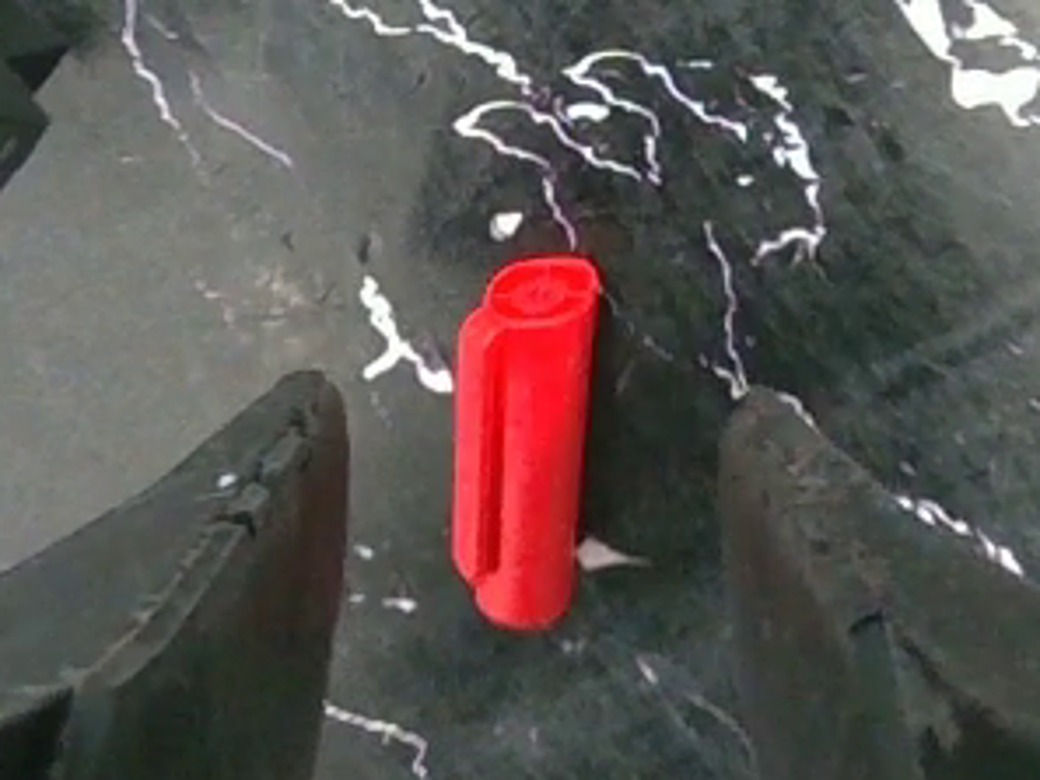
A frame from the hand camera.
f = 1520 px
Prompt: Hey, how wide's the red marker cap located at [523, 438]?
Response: about 1.4 cm

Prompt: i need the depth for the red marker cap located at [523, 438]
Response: about 16.0 cm

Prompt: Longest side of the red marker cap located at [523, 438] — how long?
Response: about 4.2 cm

